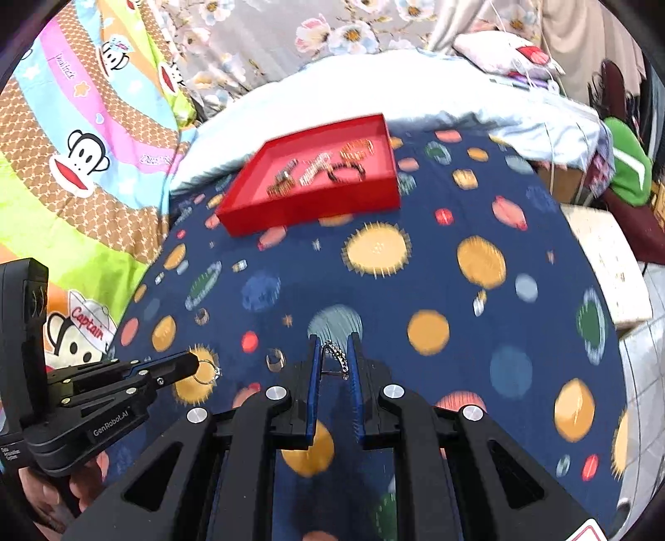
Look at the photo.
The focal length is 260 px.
**Question:** depth of the surface at (216, 353)
**Answer:** About 9.6 inches

**Question:** Give the 3D distance separating the surface at (216, 353) and the surface at (168, 98).
**Answer:** About 43.6 inches

**Question:** Is the surface at (434, 366) less than 10 inches out from the lens? (yes/no)
**Answer:** Yes

**Question:** Depth comparison between the surface at (168, 98) and the surface at (157, 193): which is farther?
**Answer:** The surface at (168, 98)

**Question:** Looking at this photo, what's the depth of the surface at (385, 241)?
**Answer:** About 10.5 inches

